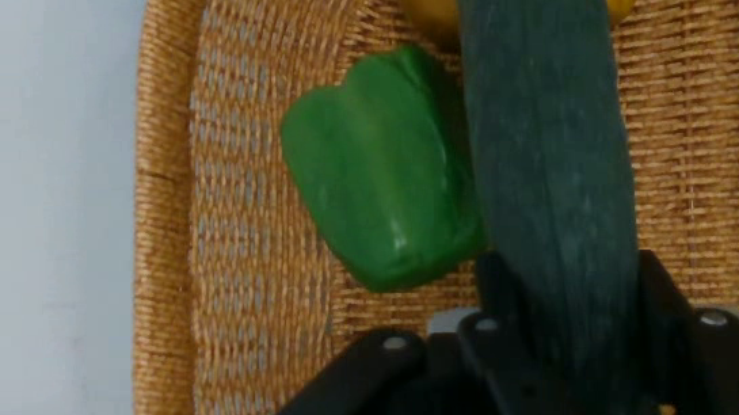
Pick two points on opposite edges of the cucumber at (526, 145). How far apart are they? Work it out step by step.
True span: about 3.4 cm
Edge pixels: (472, 152), (625, 133)
Span in the image = sqrt((625 - 472)^2 + (152 - 133)^2) = 154 px
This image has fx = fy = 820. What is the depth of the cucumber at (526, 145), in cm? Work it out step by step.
Depth = focal length * true span / span in the image = 820 * 3.4 / 154 = 18.1 cm
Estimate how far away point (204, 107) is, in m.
0.326
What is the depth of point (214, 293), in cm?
32.8
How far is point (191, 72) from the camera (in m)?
0.322
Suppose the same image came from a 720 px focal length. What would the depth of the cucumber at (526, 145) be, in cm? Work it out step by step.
Depth = focal length * true span / span in the image = 720 * 3.4 / 154 = 15.9 cm
